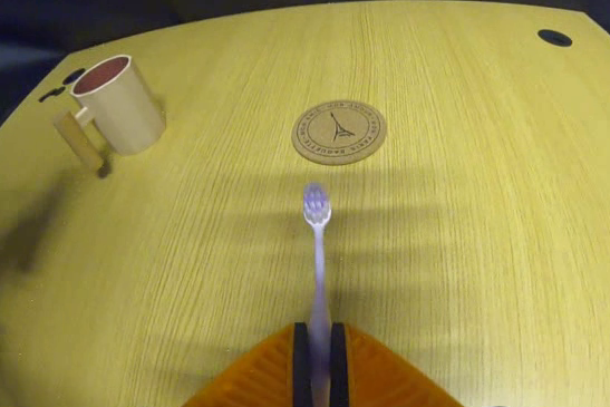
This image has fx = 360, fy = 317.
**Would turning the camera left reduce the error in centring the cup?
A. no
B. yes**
B.

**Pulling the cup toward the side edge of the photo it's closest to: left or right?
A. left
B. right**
A.

